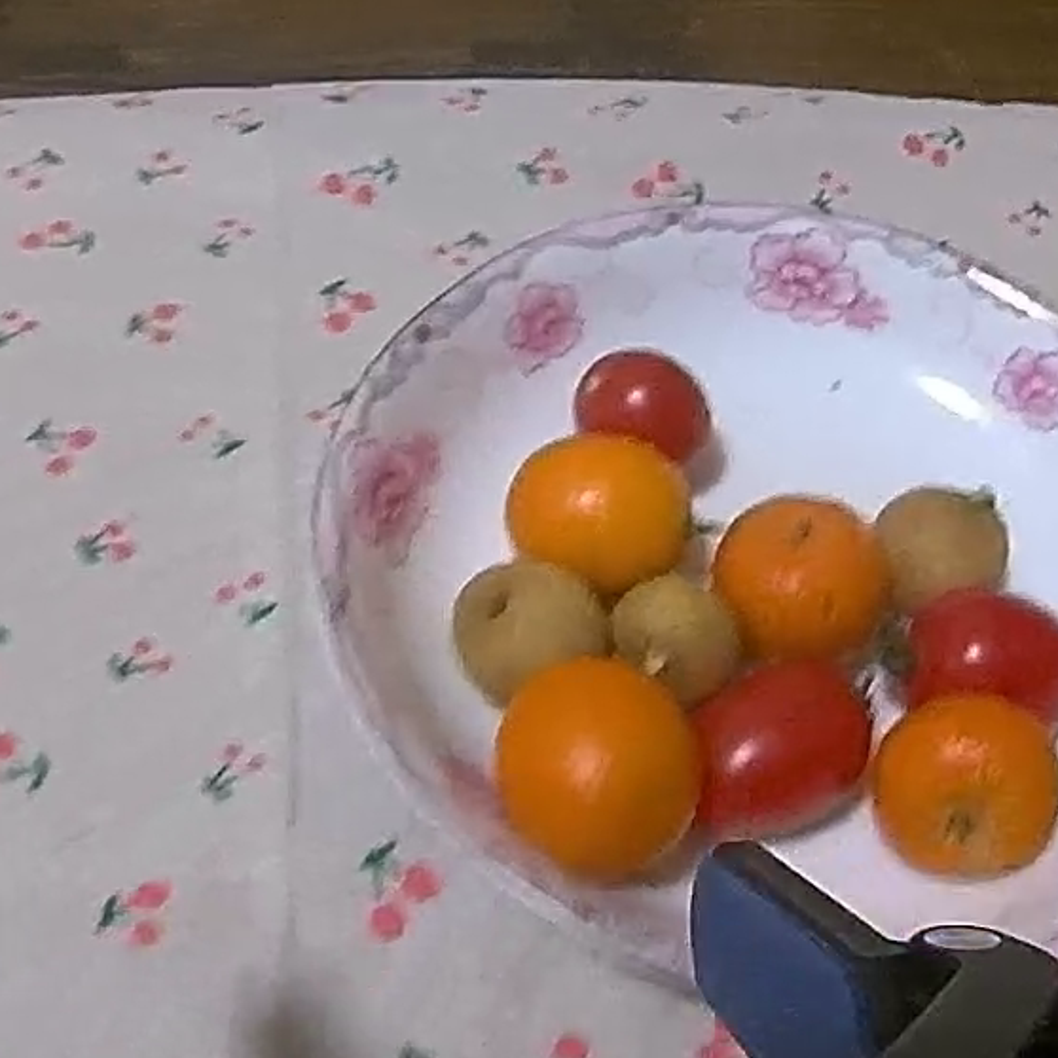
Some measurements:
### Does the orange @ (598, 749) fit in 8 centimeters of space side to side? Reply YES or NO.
YES

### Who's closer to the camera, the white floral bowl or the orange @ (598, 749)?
It looks like the orange is nearer.

